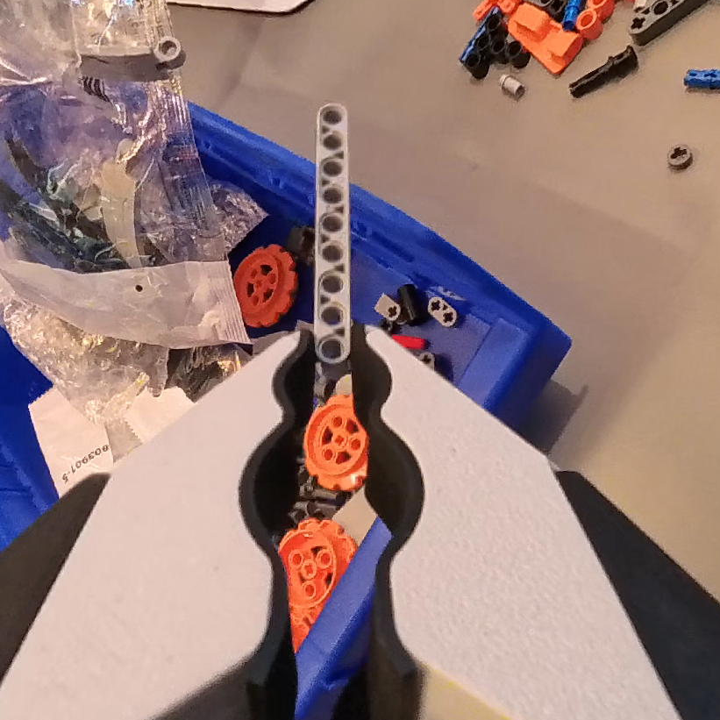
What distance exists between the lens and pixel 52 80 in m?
0.23

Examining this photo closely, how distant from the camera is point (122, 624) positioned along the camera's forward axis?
71mm

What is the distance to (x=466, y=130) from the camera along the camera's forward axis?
30.4 centimetres

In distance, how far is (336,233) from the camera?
0.15m

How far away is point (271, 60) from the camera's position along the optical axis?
0.39 meters

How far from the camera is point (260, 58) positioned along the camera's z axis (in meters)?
0.40
